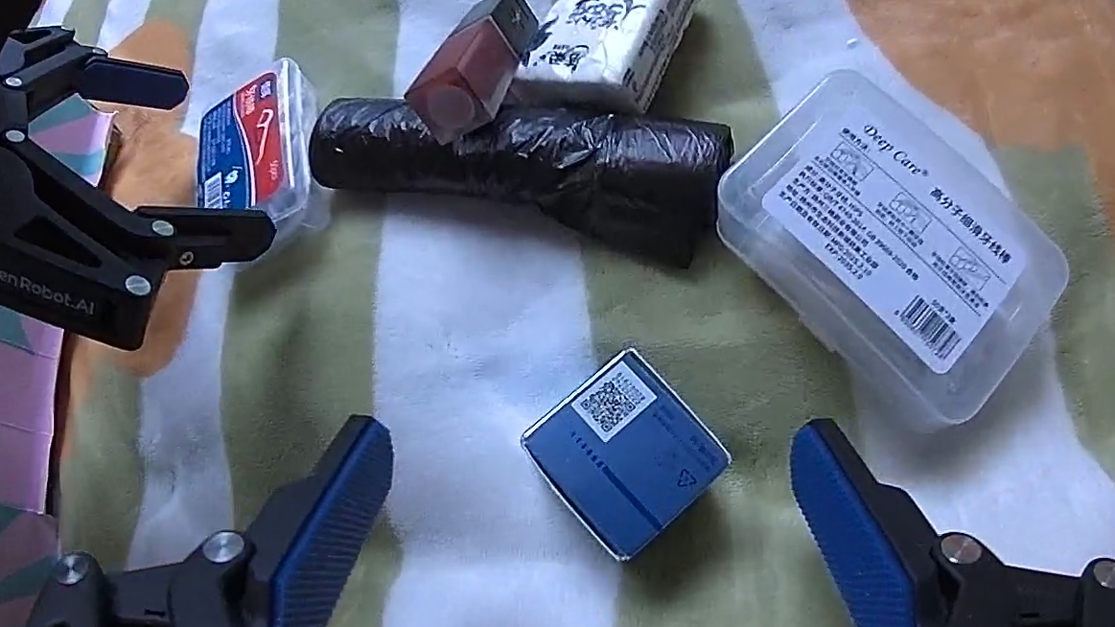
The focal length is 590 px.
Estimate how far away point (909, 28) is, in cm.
17.8
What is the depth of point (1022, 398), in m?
0.128
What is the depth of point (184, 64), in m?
0.267
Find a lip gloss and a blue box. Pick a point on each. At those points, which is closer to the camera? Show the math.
Lip gloss: at (473, 67), depth ≈ 16.3 cm
Blue box: at (626, 451), depth ≈ 12.7 cm
Compare the depths: 12.7 < 16.3
Answer: blue box
